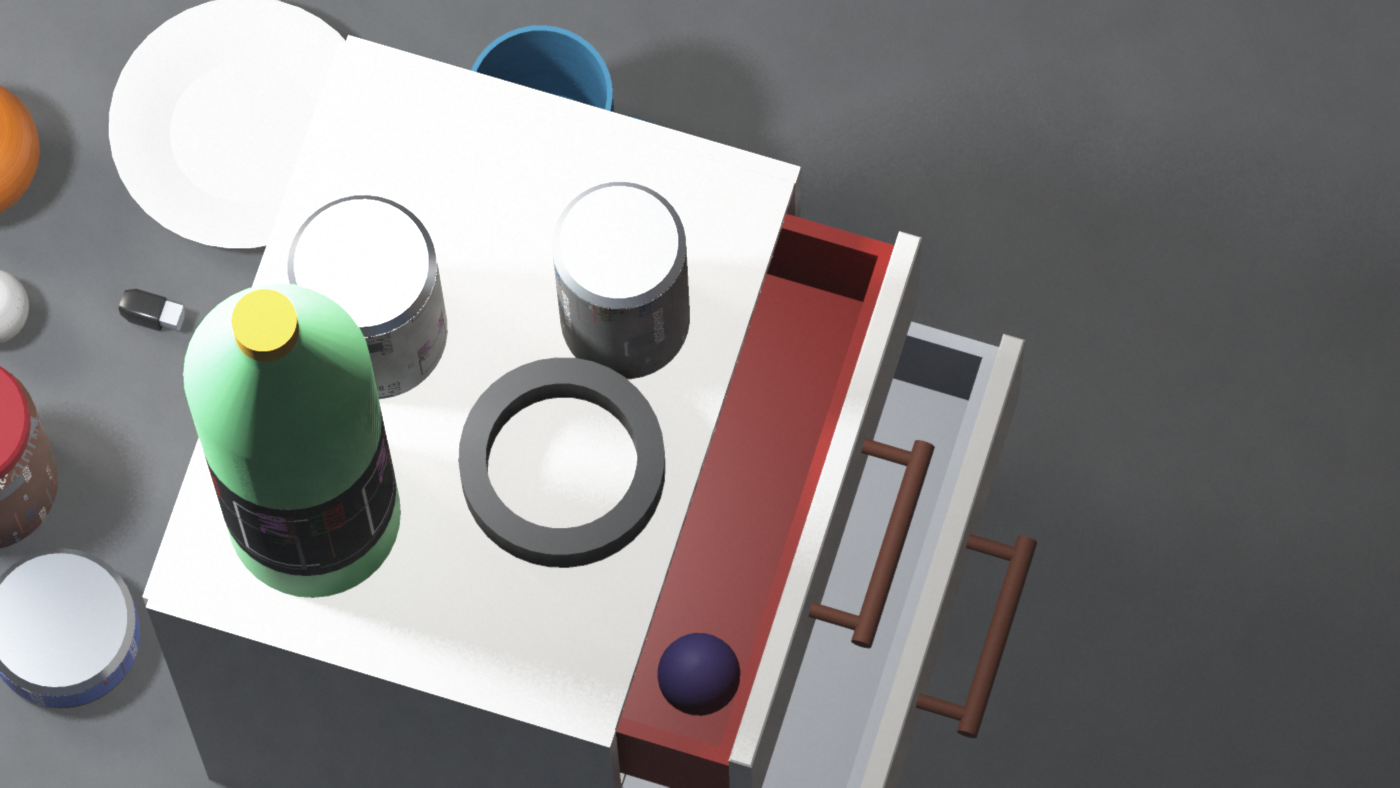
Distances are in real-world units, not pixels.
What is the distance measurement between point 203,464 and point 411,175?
7.31 inches

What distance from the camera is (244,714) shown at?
3303 mm

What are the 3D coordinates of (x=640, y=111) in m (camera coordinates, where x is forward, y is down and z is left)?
(3.599, -0.162, 0.034)

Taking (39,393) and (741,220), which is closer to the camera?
(741,220)

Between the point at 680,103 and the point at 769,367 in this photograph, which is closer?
the point at 769,367

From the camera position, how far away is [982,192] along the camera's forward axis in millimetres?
3581

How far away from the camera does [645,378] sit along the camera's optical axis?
317.8 centimetres

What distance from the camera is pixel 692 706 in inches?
126.38

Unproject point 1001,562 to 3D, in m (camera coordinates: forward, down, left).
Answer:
(3.514, 0.094, -0.169)

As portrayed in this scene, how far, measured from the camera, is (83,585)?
348.1 centimetres

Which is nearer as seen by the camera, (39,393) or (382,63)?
(382,63)

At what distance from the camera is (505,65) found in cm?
353.6

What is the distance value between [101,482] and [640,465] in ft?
1.65

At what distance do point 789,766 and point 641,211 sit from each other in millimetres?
405

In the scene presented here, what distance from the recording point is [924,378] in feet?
11.14

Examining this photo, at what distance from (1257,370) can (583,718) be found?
590mm

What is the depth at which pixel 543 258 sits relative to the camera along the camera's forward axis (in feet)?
10.49
